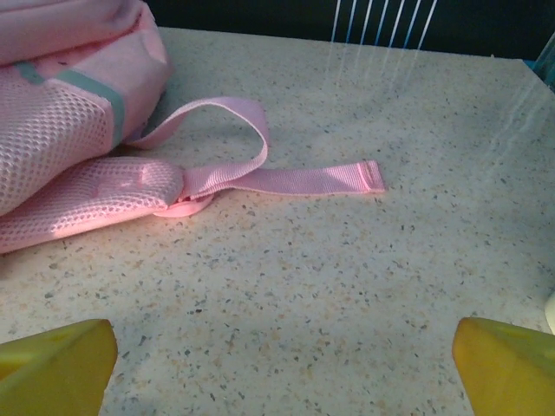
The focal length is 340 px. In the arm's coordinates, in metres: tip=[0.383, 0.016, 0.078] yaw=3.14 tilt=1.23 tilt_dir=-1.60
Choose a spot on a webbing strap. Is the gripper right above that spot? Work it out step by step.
Webbing strap: at (295, 178)
Spot straight below the gripper: (270, 405)
Offset right in the image: about 0.014 m
Offset up in the image: about 0.138 m
Image right, in the arm's axes = (cos(yaw), sin(yaw)) = (cos(3.14), sin(3.14)) = (-1.000, 0.002)
Image up, in the arm's axes = (-sin(yaw), cos(yaw)) = (-0.002, -1.000)
Move = offset right * image right + offset up * image up = 0.014 * (-1.000, 0.002) + 0.138 * (-0.002, -1.000) = (-0.014, -0.138) m
Goal = tip + move = (0.383, 0.016) + (-0.014, -0.138) = (0.369, -0.122) m
Distance to move = sqrt((-0.014)^2 + (-0.138)^2) = 0.139 m
Lined up (within 0.02 m)? 0.139 >= 0.02, so no
